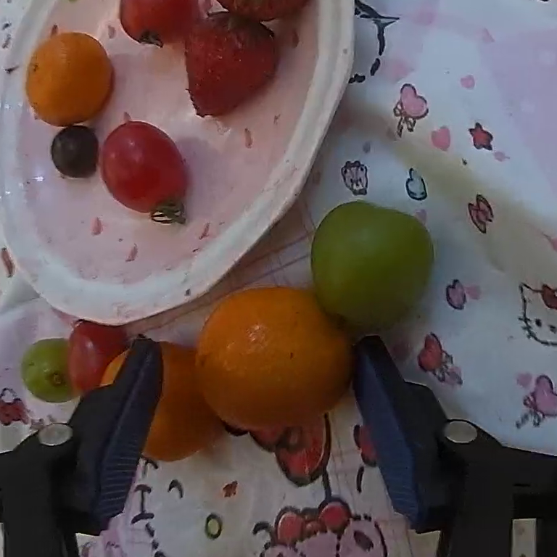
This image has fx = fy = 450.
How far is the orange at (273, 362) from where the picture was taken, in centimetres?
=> approx. 10.4 cm
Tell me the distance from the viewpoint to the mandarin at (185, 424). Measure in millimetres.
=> approx. 132 mm
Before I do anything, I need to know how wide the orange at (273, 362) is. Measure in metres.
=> approx. 0.041 m
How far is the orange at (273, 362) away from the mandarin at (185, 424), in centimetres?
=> approx. 4.9 cm
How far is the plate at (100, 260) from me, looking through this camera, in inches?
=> approx. 6.9 in
